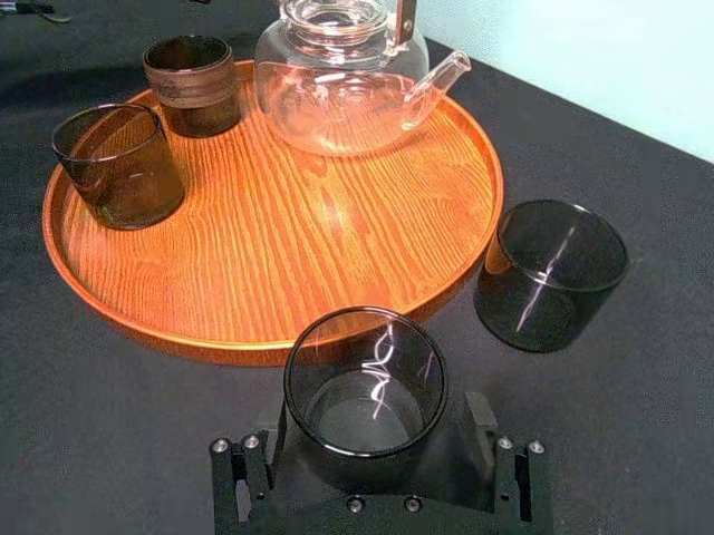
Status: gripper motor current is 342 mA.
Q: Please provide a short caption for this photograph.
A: Tea set with dark glass cups
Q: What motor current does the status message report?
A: The reported gripper motor current is 342 mA.
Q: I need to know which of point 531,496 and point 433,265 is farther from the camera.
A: point 433,265
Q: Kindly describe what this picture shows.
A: A clear glass teapot and two dark glass cups rest on a round wooden tray, while two more dark cups stand off the tray on a dark surface, one of them between the jaws of a black gripper.
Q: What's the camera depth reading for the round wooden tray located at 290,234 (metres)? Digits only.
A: 0.303
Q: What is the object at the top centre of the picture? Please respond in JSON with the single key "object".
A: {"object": "clear glass teapot"}
